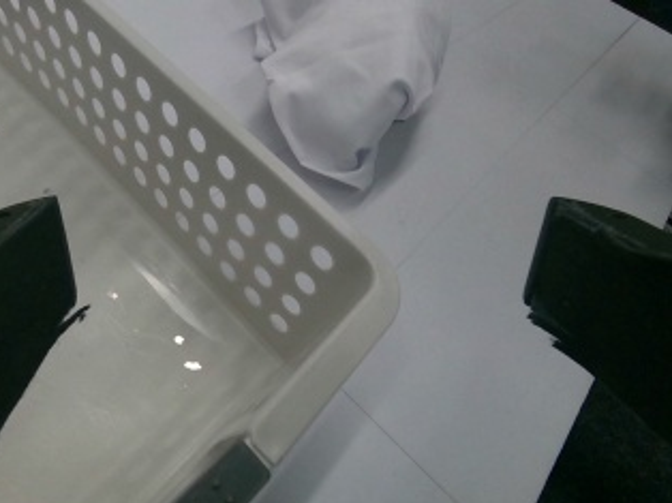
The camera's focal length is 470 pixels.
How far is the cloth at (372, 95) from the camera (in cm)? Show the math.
Physical size ~ 8.4 cm
Edge pixels: (268, 95), (429, 95)
Apparent size = 429 - 268 = 161 px
Distance from the camera = focal length * physical size / apparent size = 470 * 8.4 / 161 = 24.5 cm
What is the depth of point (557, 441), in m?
0.211
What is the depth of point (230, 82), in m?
0.292
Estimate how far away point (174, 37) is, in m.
0.304
